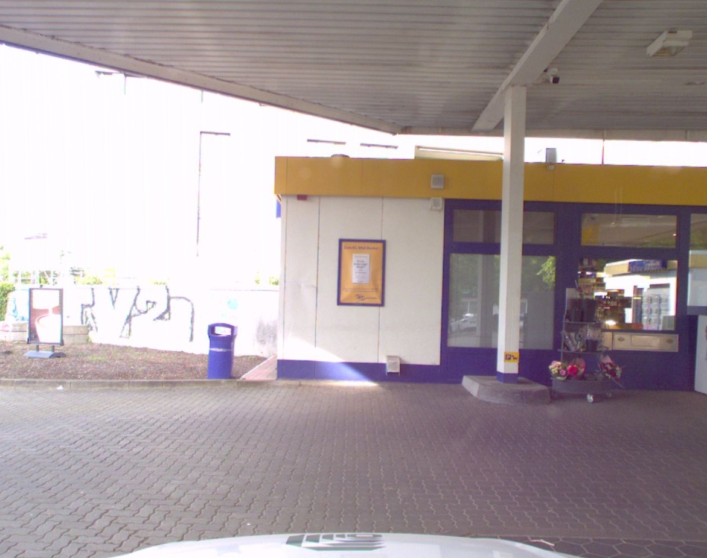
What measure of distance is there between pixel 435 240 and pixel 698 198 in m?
4.10

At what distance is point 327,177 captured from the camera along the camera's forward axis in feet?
30.8

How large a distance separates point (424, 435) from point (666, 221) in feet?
23.5

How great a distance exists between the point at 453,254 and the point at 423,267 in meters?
0.52

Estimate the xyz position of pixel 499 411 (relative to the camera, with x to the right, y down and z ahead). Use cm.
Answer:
(183, 166, 741)

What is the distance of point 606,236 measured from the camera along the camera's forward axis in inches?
524

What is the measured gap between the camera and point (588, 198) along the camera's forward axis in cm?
942

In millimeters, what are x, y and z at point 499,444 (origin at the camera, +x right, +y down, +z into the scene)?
(1515, 1707, 6097)

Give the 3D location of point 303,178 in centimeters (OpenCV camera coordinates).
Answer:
(-81, -155, 936)

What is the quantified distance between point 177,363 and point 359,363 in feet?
14.7

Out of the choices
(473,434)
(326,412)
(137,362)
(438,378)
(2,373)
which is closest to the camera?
(473,434)

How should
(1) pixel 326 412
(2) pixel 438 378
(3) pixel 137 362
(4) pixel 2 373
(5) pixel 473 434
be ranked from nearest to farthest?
(5) pixel 473 434
(1) pixel 326 412
(2) pixel 438 378
(4) pixel 2 373
(3) pixel 137 362

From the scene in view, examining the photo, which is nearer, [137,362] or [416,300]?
[416,300]

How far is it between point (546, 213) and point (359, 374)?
393 cm

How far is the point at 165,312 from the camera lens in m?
16.2

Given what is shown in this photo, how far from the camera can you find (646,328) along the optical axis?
31.1 ft

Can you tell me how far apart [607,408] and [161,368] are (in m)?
7.41

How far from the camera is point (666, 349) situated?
943 cm

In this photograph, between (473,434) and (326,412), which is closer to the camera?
(473,434)

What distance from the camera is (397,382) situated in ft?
30.3

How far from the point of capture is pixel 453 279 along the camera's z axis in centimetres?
951

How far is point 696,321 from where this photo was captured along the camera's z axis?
945cm
